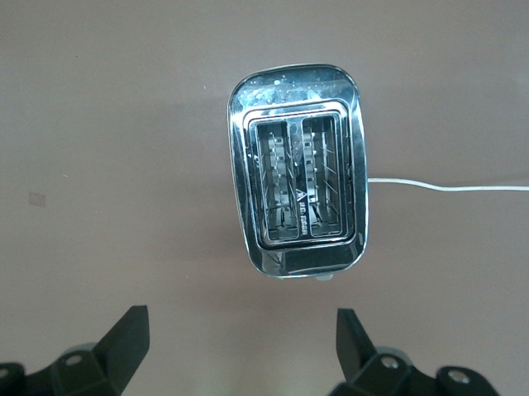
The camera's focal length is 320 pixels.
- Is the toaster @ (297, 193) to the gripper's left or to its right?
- right
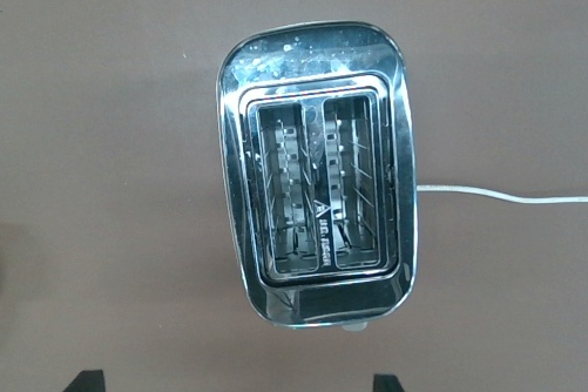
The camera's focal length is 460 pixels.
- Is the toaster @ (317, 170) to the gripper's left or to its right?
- right
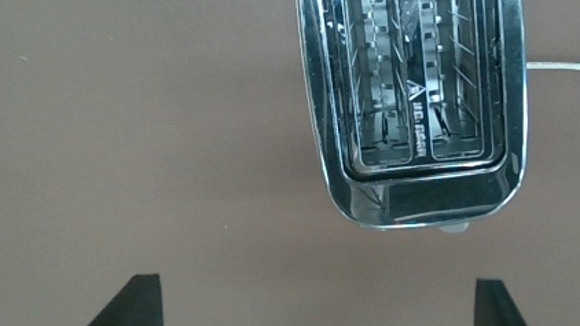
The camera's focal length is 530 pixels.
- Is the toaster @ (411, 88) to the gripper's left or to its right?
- right
